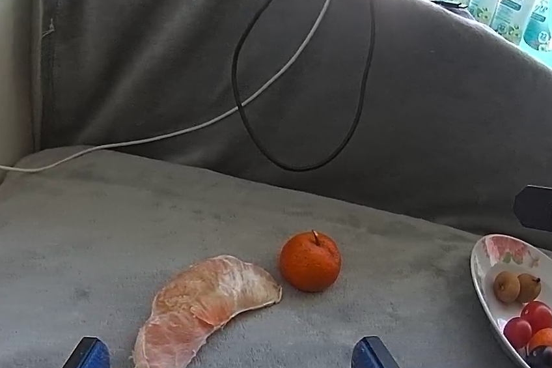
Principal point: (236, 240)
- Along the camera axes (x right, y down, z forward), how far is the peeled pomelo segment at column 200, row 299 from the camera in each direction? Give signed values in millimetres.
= (-16, 34, 217)
